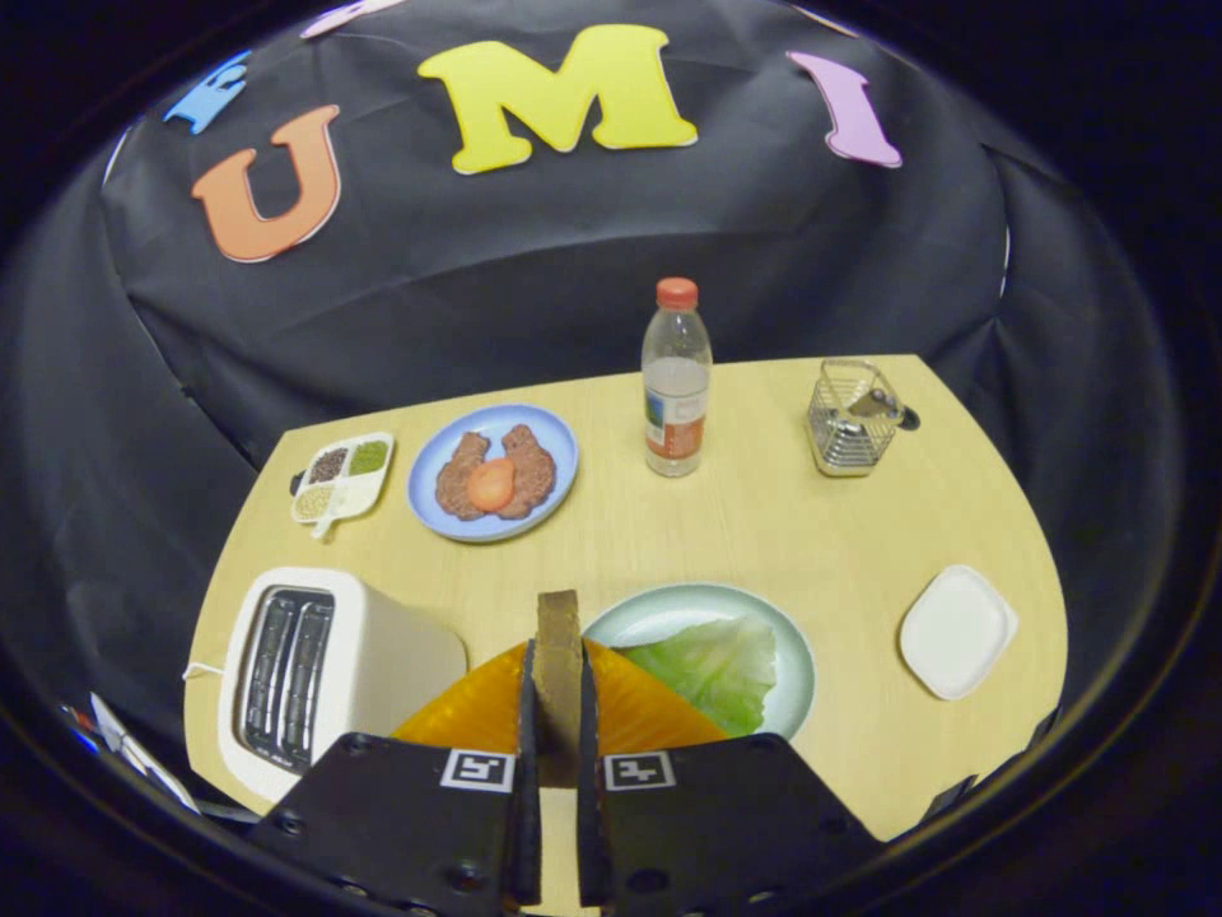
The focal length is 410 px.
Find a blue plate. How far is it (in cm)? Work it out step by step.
Pixel: (488, 422)
Endpoints: (411, 506), (574, 441)
Apparent size = sqrt((574 - 411)^2 + (506 - 441)^2) = 175 px
True size: about 21.1 cm
Depth = focal length * true size / apparent size = 410 * 21.1 / 175 = 49.4 cm
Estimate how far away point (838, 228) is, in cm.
45.5
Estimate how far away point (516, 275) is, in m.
0.576
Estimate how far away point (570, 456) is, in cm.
46.9
